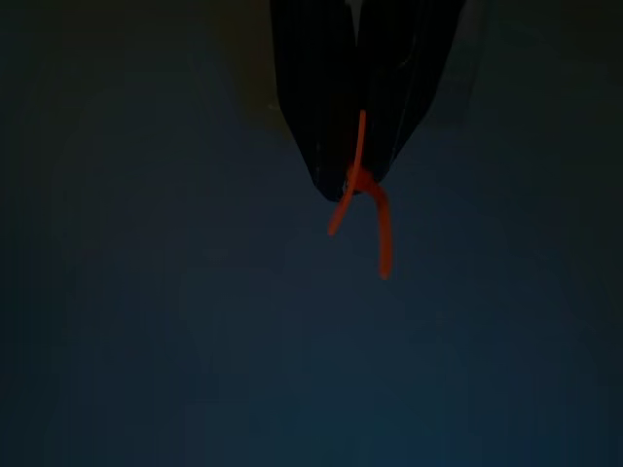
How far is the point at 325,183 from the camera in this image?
0.09m

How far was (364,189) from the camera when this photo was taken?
0.09m

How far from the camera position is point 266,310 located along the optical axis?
0.13m
